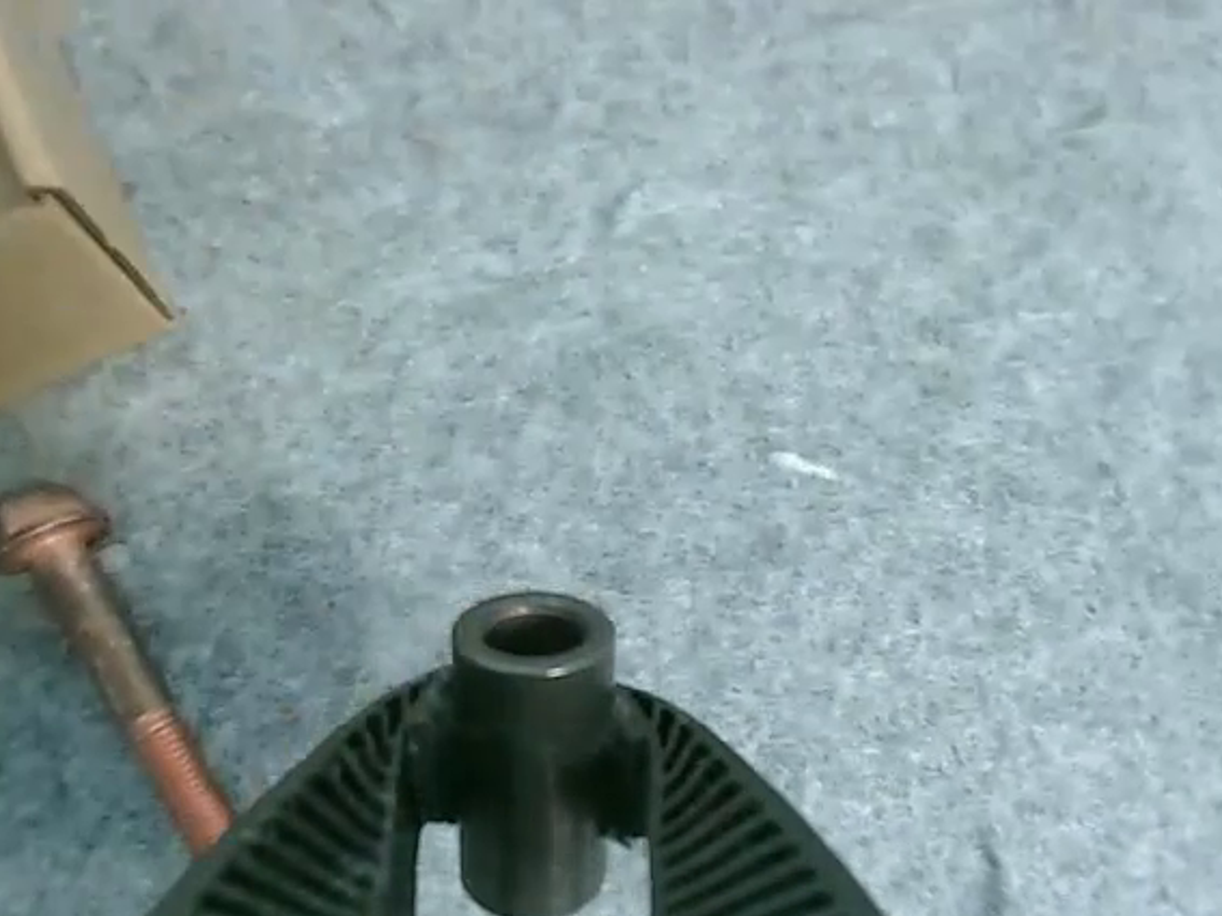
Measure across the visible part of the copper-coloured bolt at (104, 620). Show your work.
True size ≈ 5.9 cm
Edge pixels: (14, 492), (203, 760)
Apparent size = sqrt((203 - 14)^2 + (760 - 492)^2) = 328 px
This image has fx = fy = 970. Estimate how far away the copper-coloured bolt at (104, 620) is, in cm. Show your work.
Depth = focal length * true size / apparent size = 970 * 5.9 / 328 = 17.4 cm
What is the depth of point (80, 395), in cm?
19.2
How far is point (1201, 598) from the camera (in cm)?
19.6
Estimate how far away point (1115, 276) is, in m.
0.21
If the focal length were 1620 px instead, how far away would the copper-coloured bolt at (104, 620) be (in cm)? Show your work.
Depth = focal length * true size / apparent size = 1620 * 5.9 / 328 = 29.1 cm
